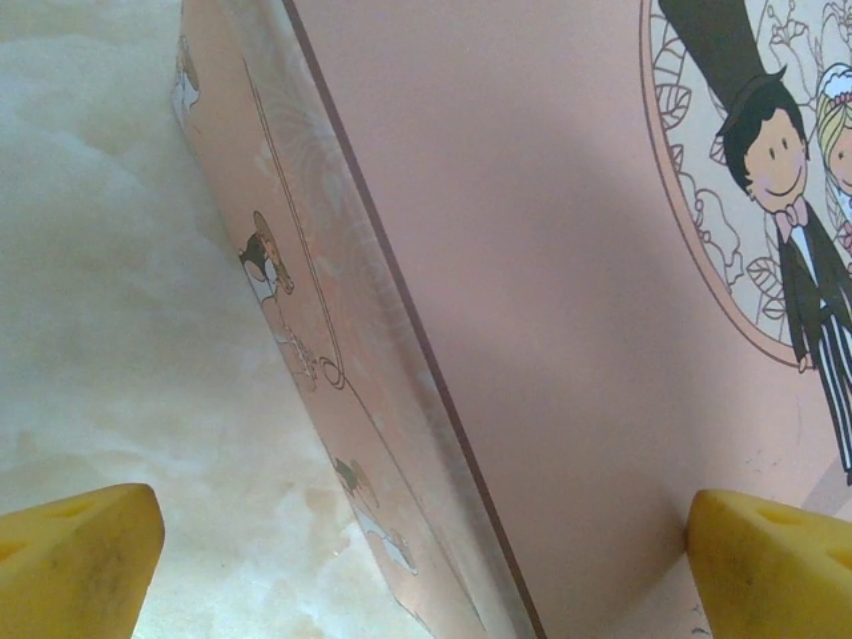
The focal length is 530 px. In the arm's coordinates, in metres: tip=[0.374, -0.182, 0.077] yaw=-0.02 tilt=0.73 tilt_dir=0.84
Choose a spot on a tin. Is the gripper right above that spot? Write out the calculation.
Tin: pixel (559, 266)
Going straight down, the gripper lands at: (421, 514)
Error right in the image: about 0.011 m
Error up in the image: about 0.042 m
Image right, in the arm's axes = (cos(yaw), sin(yaw)) = (cos(-0.02), sin(-0.02)) = (1.000, -0.020)
Image up, in the arm's axes = (-sin(yaw), cos(yaw)) = (0.020, 1.000)
Move = error right * image right + error up * image up = 0.011 * (1.000, -0.020) + 0.042 * (0.020, 1.000) = (0.012, 0.042) m
Target = tip + move = (0.374, -0.182) + (0.012, 0.042) = (0.386, -0.140) m
Distance to move = sqrt(0.012^2 + 0.042^2) = 0.044 m
Lined up (within 0.02 m)? 0.044 >= 0.02, so no
